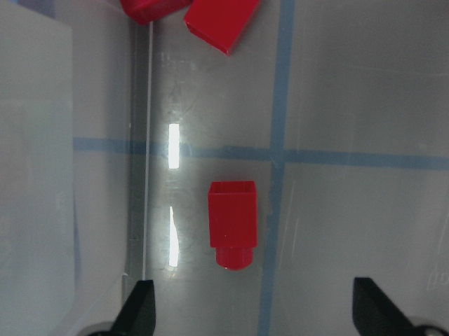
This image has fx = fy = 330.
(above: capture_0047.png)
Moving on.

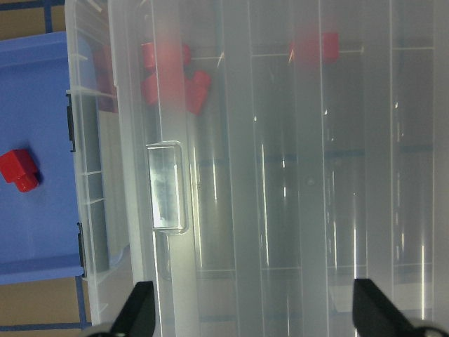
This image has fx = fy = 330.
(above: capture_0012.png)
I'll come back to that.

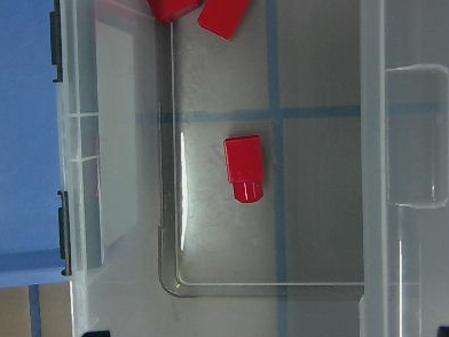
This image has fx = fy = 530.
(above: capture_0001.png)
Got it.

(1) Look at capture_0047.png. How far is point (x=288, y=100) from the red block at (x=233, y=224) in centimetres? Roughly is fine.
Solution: 9 cm
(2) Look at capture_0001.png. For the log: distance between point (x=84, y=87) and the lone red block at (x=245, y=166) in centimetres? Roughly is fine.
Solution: 17 cm
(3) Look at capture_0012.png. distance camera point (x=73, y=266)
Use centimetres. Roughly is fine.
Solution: 46 cm
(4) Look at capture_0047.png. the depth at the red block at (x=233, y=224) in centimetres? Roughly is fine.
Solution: 20 cm
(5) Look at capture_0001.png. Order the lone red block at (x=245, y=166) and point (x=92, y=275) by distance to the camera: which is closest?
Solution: Point (x=92, y=275)
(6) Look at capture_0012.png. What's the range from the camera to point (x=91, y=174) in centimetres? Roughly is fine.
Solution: 30 cm
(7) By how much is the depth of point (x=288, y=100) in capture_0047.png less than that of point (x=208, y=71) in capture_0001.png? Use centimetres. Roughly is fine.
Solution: 25 cm
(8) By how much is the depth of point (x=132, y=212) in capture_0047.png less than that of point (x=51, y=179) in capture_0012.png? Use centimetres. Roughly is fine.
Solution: 23 cm
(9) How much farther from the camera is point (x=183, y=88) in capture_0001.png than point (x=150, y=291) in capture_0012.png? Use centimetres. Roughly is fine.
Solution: 34 cm
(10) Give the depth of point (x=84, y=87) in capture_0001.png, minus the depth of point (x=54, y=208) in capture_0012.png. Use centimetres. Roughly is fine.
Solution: -15 cm
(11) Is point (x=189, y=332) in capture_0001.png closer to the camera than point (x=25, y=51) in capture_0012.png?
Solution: No
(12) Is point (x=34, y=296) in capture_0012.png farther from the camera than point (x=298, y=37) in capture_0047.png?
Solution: Yes
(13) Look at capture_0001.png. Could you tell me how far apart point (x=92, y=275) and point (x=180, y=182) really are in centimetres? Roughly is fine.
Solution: 17 cm
